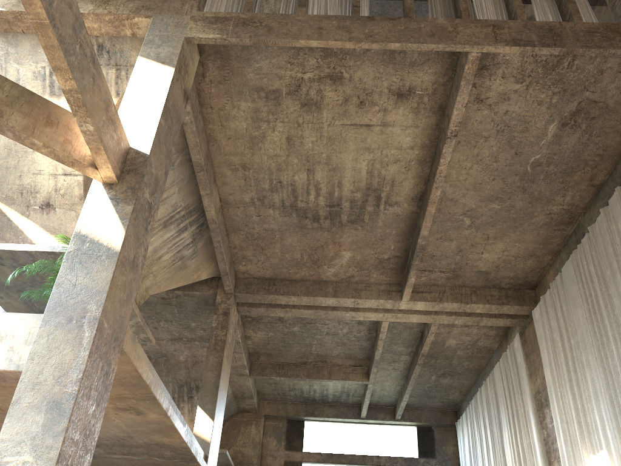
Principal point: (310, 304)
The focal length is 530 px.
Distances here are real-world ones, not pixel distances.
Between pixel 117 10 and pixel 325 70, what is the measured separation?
348 cm

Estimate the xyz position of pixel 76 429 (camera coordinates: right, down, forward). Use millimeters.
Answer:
(-2242, 1196, 5110)

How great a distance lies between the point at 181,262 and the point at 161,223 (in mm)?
1562

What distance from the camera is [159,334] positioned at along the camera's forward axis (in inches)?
654

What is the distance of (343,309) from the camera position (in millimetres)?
14924

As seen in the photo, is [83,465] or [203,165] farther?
[203,165]

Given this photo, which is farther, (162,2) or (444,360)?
(444,360)

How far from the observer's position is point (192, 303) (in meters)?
14.9

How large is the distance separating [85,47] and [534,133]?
315 inches

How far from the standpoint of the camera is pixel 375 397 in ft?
70.4

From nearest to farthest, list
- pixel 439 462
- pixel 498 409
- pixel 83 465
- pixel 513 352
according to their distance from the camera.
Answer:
pixel 83 465, pixel 513 352, pixel 498 409, pixel 439 462

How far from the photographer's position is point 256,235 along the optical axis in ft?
43.0

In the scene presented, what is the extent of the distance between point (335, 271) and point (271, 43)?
6.89 m

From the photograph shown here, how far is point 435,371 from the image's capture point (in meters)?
19.1

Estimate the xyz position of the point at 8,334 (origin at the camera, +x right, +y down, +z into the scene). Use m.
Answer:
(-3.34, 0.33, 5.89)

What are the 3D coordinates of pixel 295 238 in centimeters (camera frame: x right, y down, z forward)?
(-38, -163, 1311)

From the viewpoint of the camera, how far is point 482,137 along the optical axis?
10193 mm

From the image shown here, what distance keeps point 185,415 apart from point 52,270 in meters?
11.9

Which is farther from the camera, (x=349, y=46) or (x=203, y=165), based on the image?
(x=203, y=165)

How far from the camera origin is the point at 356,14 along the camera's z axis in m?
8.48

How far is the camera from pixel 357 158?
10817mm

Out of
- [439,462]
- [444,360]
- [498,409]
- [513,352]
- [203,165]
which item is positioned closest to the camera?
[203,165]

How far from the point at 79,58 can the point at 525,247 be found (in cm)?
1072
